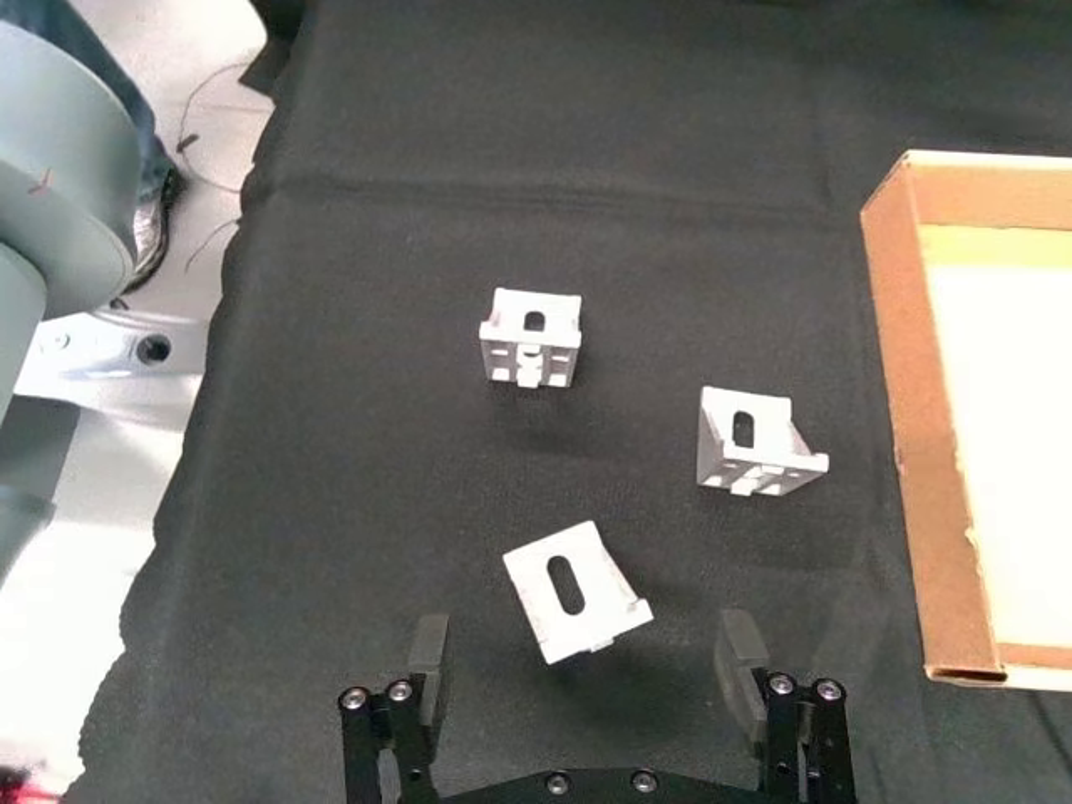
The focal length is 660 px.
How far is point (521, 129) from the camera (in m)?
0.308
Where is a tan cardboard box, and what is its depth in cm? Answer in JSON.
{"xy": [965, 230], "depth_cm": 29.8}
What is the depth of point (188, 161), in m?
1.076
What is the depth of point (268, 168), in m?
0.298
